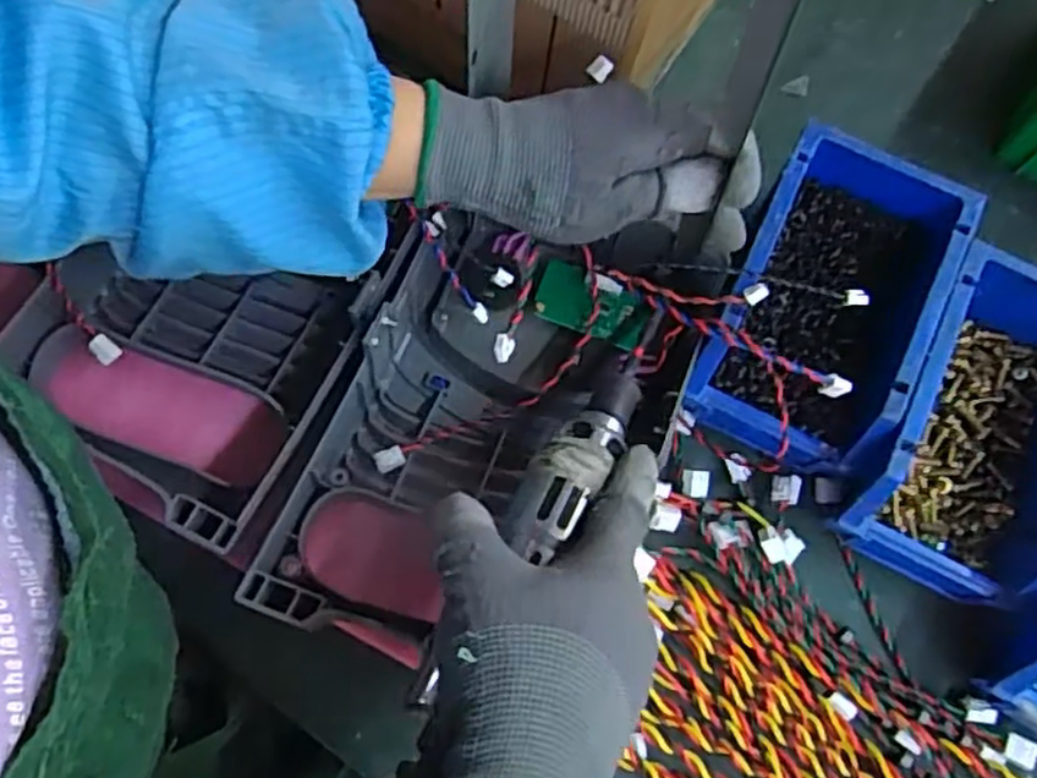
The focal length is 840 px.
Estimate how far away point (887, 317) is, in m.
0.419
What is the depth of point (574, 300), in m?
0.450
